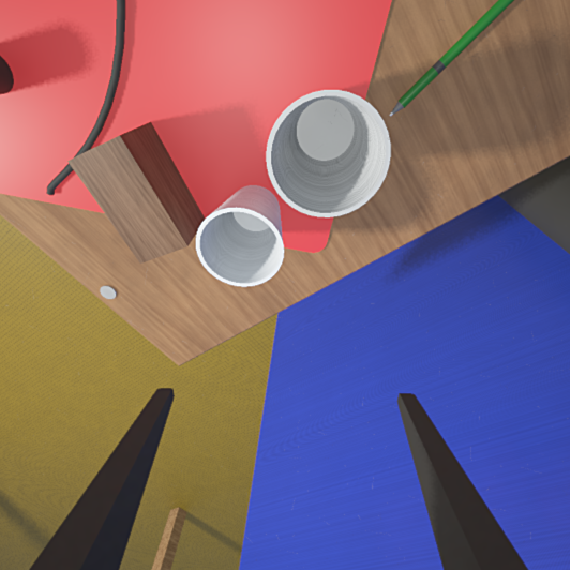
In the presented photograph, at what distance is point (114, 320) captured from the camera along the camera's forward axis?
134.5 centimetres

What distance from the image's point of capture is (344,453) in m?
0.450

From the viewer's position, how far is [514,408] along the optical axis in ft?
1.198

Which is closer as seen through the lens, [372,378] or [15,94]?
[15,94]

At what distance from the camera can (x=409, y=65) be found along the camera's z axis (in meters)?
0.273

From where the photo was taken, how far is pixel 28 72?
0.967 feet

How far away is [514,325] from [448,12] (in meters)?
0.344

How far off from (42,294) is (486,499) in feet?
4.774

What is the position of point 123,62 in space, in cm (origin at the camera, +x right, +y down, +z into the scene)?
(-12.9, -17.8, 28.5)

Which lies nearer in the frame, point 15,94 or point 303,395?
point 15,94

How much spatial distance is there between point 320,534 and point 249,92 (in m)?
0.450

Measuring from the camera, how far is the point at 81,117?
0.311m

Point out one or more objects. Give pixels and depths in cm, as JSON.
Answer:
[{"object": "pen", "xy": [460, 45], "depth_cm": 25.8}, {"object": "cup", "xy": [243, 238], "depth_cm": 34.2}, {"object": "coin", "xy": [108, 291], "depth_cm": 41.7}, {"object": "block", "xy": [140, 192], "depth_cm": 28.3}]

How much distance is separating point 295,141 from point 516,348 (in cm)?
34.3

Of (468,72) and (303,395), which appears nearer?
(468,72)

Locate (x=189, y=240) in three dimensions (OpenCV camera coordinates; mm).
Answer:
(-84, -39, 312)

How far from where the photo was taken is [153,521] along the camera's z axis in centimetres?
228.0

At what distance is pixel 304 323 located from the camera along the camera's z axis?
730 millimetres
